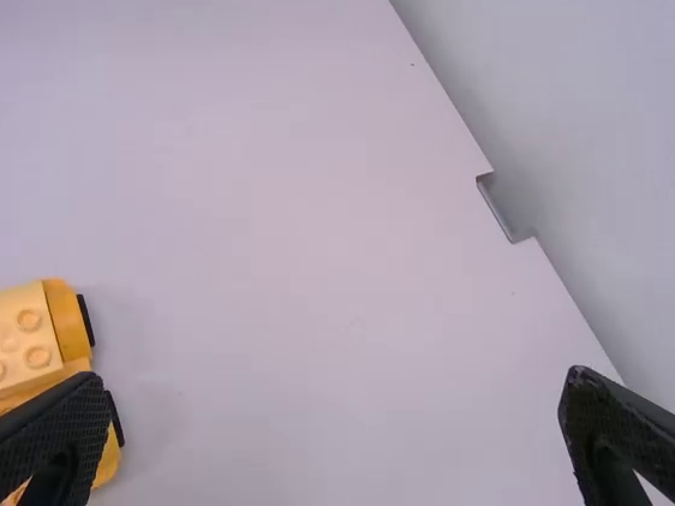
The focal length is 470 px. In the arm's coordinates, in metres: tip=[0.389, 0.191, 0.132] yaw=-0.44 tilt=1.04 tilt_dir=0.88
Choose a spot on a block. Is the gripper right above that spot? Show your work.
Block: at (9, 344)
Going straight down, the gripper lands at: (198, 456)
Error right in the image: about -0.086 m
Error up in the image: about 0.036 m
Image right, in the arm's axes = (cos(yaw), sin(yaw)) = (cos(-0.44), sin(-0.44)) = (0.905, -0.426)
Image up, in the arm's axes = (-sin(yaw), cos(yaw)) = (0.426, 0.905)
Move = error right * image right + error up * image up = -0.086 * (0.905, -0.426) + 0.036 * (0.426, 0.905) = (-0.062, 0.069) m
Goal = tip + move = (0.389, 0.191) + (-0.062, 0.069) = (0.327, 0.260) m
Distance to move = sqrt((-0.062)^2 + 0.069^2) = 0.093 m
Lined up (within 0.02 m)? 0.093 >= 0.02, so no
